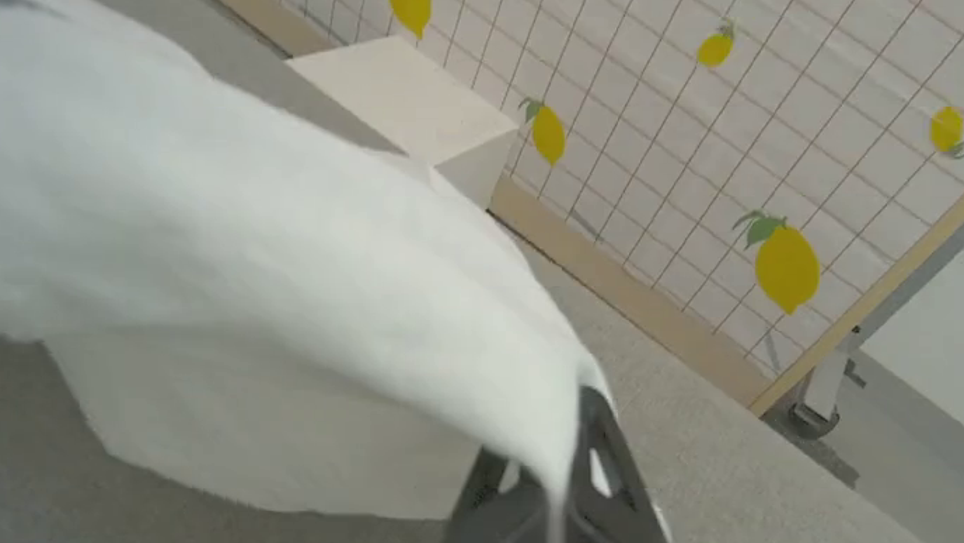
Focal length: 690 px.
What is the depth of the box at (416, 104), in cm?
85.8
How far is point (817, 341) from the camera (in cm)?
81.4
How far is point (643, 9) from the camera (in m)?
0.747
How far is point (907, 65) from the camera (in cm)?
63.8
